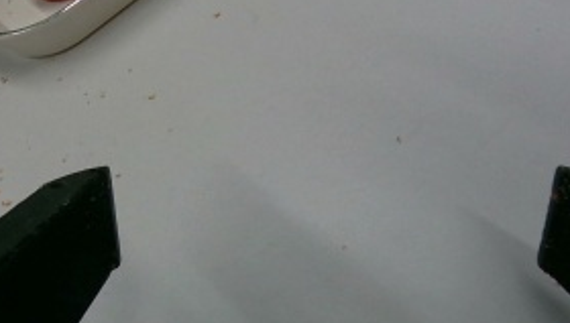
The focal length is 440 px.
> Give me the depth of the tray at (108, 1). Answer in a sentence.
The tray at (108, 1) sits 0.174 metres from the camera.
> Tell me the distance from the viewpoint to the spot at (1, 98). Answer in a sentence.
The z-distance from the camera to the spot at (1, 98) is 0.171 metres.
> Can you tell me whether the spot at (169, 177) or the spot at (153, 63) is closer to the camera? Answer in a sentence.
In the depth comparison of the spot at (169, 177) and the spot at (153, 63), the closer one is the spot at (169, 177).
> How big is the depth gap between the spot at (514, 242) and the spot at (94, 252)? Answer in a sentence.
The depth of the spot at (514, 242) exceeds that of the spot at (94, 252) by 0.028 metres.
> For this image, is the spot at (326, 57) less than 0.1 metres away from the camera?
Nope.
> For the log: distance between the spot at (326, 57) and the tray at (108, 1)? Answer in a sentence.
From the spot at (326, 57) to the tray at (108, 1) it is 0.092 metres.
